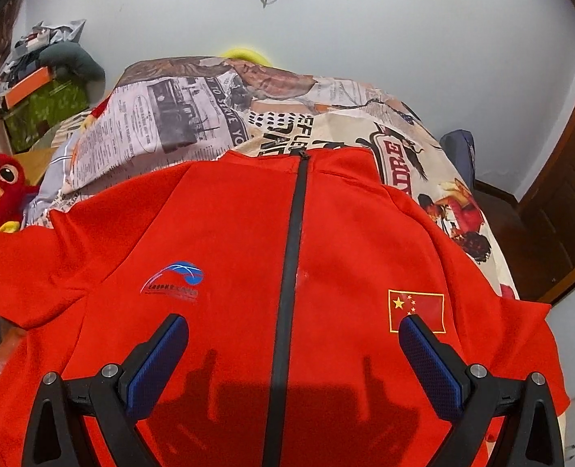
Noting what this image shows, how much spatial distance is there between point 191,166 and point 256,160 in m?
0.080

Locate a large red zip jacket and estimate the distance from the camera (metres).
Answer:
(234, 239), 0.206 metres

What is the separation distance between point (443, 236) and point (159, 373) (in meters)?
0.276

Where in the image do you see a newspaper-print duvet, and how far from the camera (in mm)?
[178,113], 337 mm

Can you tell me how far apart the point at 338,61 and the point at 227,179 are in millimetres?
1086

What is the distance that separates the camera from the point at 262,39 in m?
0.899

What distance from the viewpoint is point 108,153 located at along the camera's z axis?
297 millimetres

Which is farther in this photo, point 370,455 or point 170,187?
point 170,187

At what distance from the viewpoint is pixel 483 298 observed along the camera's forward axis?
0.670 feet

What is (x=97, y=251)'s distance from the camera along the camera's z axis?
229 millimetres

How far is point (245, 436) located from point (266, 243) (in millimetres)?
145

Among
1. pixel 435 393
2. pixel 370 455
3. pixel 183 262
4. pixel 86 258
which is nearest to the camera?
pixel 435 393

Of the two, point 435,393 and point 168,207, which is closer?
point 435,393

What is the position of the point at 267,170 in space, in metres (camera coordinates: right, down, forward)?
(-0.021, -0.065, 0.253)

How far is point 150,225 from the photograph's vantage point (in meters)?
0.239

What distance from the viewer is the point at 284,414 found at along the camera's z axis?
12.5 centimetres

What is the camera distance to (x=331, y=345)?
6.13 inches

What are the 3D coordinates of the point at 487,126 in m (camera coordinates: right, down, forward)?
(1.194, -0.669, 1.045)

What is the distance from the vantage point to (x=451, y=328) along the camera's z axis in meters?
0.173
